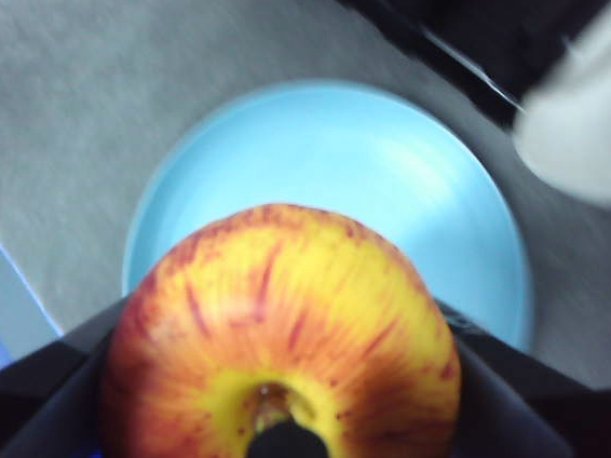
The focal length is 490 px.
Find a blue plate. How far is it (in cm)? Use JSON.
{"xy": [349, 149], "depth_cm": 26.8}
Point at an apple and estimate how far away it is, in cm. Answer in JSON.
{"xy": [284, 312], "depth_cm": 7.6}
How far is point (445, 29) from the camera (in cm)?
25.8
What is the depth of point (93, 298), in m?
0.289
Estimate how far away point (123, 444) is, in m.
0.084
